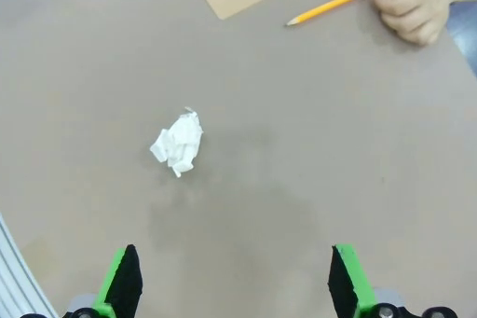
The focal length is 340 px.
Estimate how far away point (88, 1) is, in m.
0.35
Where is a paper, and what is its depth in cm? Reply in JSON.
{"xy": [177, 144], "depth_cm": 31.0}
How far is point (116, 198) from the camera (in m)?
0.34
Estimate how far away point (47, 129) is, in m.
0.34
